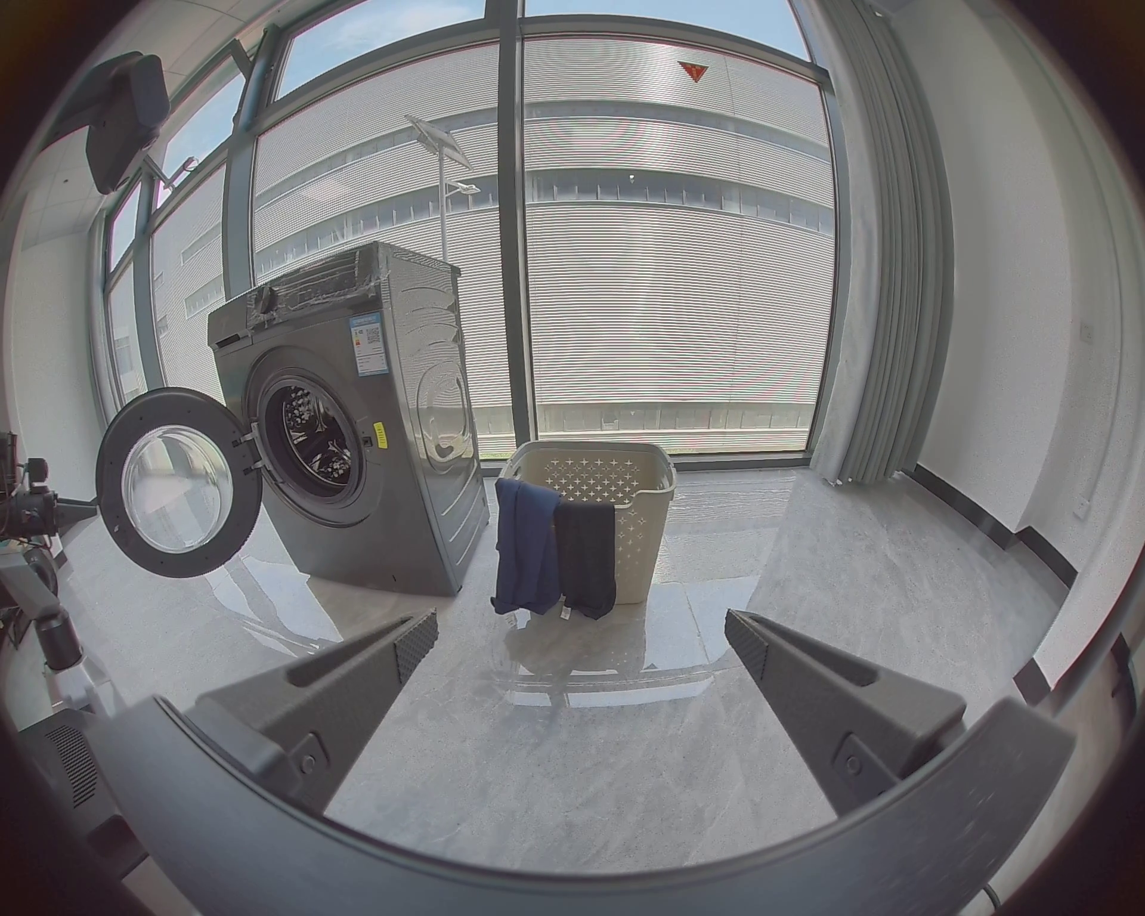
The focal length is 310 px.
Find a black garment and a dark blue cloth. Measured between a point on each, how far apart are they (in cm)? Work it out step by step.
Black garment: pixel (586, 526), depth ≈ 60.6 cm
Dark blue cloth: pixel (526, 539), depth ≈ 59.3 cm
Gap in the image plane ≈ 12.0 cm
Depth gap = 60.6 − 59.3 = 1.3 cm
Straight-line distance = √(gap in the image plane² + depth gap²) = √(12.0² + 1.3²) = 12.1 cm
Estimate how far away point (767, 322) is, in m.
1.18
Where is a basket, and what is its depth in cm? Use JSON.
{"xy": [630, 475], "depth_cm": 83.9}
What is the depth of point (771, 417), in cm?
138.5
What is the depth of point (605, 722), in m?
0.48
